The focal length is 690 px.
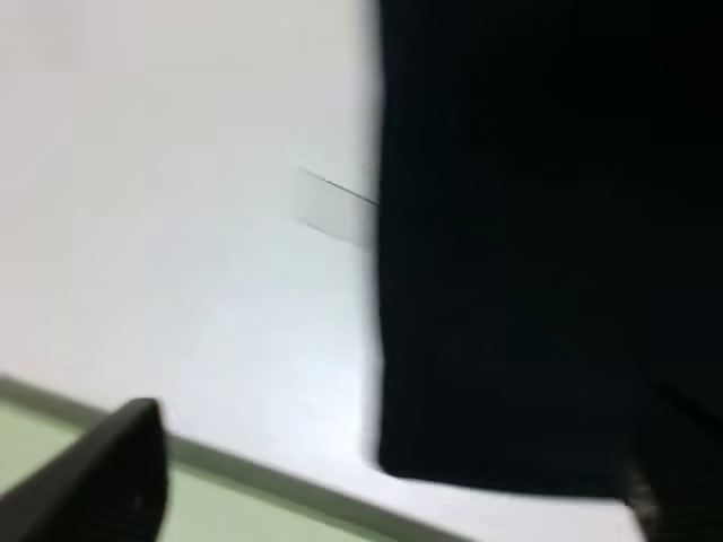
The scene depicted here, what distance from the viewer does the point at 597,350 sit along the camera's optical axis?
235 mm

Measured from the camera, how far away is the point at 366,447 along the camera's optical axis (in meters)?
0.270

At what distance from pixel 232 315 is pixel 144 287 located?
0.119 feet

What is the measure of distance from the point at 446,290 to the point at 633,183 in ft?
0.227

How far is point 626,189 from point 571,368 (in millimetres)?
66

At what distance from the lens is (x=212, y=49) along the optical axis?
234 millimetres

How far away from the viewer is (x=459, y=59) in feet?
0.696

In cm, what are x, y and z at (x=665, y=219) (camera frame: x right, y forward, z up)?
(9.4, 21.4, 1.5)

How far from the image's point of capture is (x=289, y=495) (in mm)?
280

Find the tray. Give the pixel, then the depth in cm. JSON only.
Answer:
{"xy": [260, 514], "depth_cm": 28.3}

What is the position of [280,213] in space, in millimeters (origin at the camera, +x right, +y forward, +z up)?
(-29, 249, 19)

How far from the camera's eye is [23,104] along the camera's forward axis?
0.253 metres

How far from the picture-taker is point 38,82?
0.819 ft

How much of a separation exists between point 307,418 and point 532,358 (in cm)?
9.1

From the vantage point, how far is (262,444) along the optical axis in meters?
0.278
